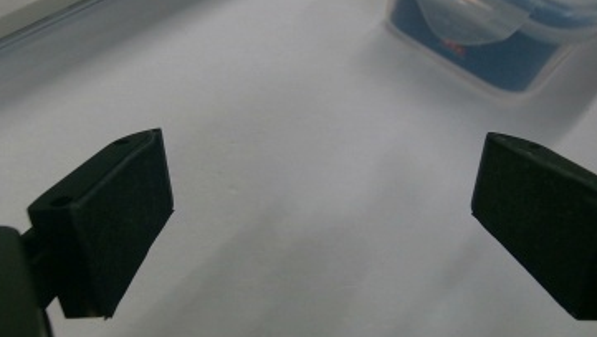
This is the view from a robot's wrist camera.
Query: I'd like the distance from the camera to the container seen at (518, 15). Reply in plain English.
Result: I'd estimate 125mm.
Query: What is the distance between the camera and the spot at (387, 240)? Reply in plain English.
Result: That's 133mm.
Query: distance from camera to the spot at (319, 47)? Reply in plain English.
Result: Depth: 182mm.
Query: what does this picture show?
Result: it's a gripper's view of a plain light surface, with a partly visible clear and blue plastic container near the top right.
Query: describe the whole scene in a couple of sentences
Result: two black gripper fingers reach in from the left and right over a mostly bare, pale grey-white surface. in the top right corner there's part of a see-through plastic container with blue showing in it, and soft shadows fall across the surface.
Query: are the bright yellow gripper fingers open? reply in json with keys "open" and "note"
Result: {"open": true, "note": "the gripper fingers are black, not bright yellow"}
